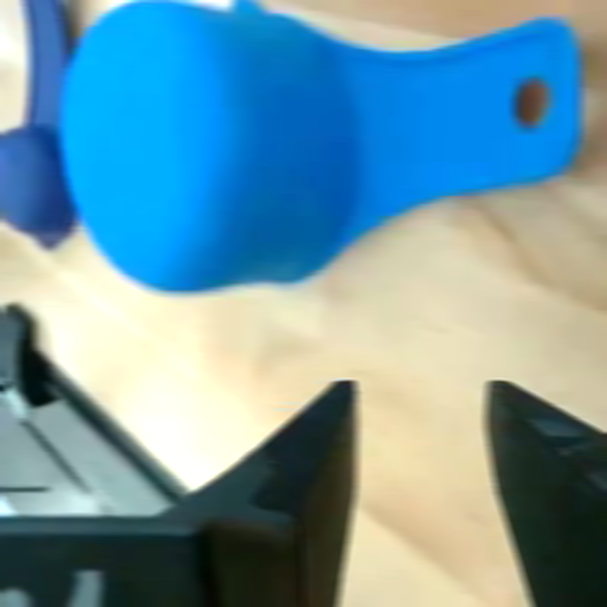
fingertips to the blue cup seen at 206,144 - 6.7 cm.
